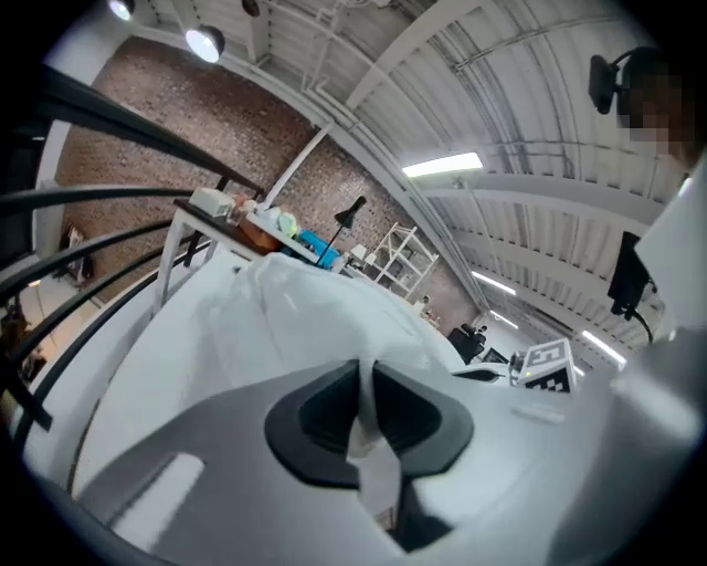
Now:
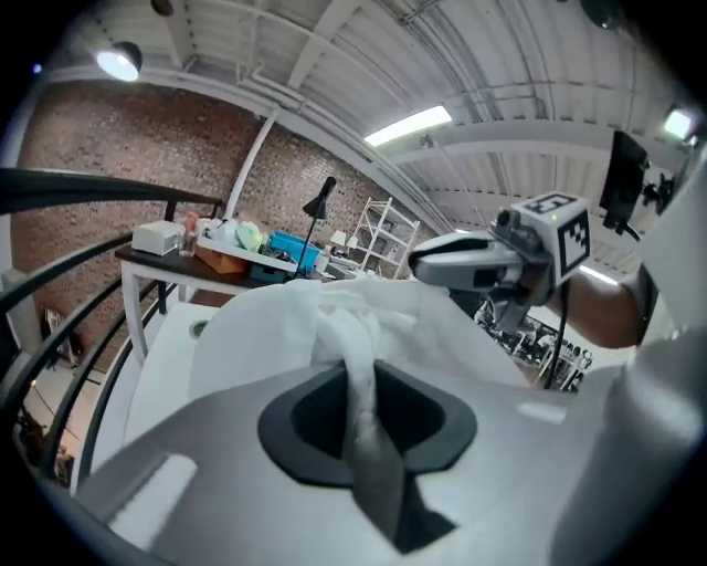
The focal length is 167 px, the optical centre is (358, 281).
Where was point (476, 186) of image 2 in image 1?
[499, 233]
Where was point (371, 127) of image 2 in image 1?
[411, 159]
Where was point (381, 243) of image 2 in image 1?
[397, 267]
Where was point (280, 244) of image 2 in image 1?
[308, 238]
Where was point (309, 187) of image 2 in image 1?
[344, 199]
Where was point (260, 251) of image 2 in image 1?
[293, 238]
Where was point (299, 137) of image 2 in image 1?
[346, 153]
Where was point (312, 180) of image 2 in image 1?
[348, 194]
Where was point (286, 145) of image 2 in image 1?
[332, 157]
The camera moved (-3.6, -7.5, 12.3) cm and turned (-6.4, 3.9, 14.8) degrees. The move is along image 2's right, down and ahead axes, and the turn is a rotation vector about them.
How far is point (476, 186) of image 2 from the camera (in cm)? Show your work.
In image 1: (499, 233)
Lens distortion: too large to triangulate
Depth by eye: about 255.4 cm
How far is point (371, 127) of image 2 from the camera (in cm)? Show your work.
In image 1: (411, 159)
Lens distortion: too large to triangulate
Depth by eye: about 216.0 cm
